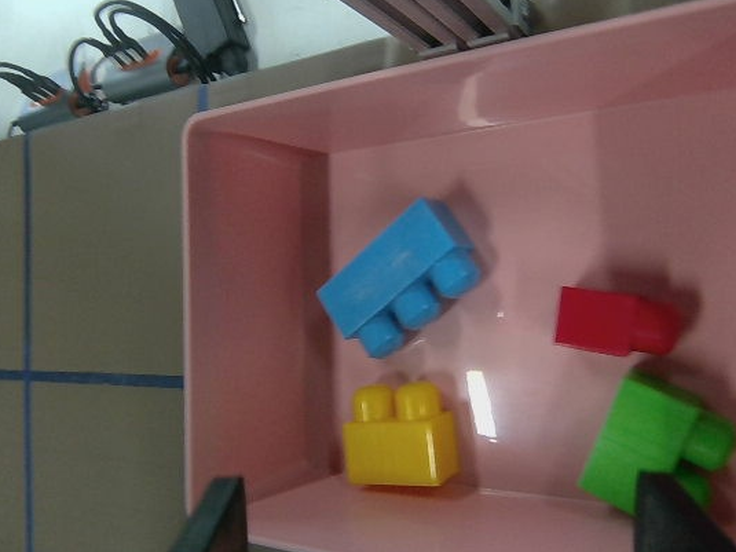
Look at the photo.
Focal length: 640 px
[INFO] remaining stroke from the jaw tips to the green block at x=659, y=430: 14.9 centimetres.
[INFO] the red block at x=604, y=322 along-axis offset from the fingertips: 17.5 centimetres.
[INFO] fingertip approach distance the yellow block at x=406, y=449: 22.0 centimetres.
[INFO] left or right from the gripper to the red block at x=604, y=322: Right.
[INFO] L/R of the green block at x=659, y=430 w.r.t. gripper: Right.
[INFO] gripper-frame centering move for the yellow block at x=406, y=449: Left: 0.2 centimetres, down: 8.3 centimetres.
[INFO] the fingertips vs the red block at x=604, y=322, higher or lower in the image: Lower.
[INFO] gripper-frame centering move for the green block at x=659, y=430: Right: 12.0 centimetres, down: 4.4 centimetres.
